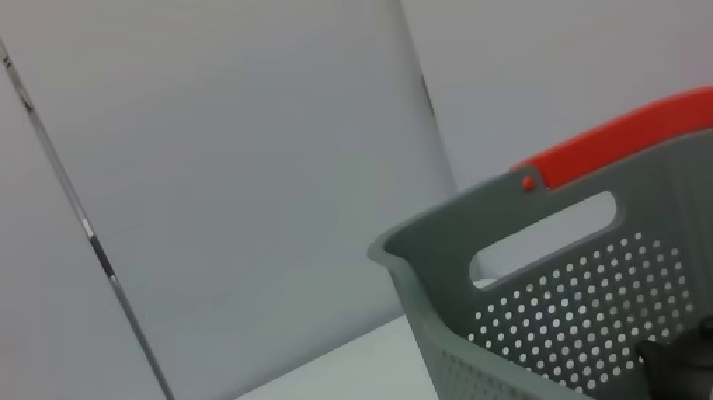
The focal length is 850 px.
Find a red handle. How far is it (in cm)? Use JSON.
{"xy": [708, 107], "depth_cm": 53.3}
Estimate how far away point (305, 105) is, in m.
0.834
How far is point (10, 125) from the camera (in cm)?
76.0
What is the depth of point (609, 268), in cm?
56.5
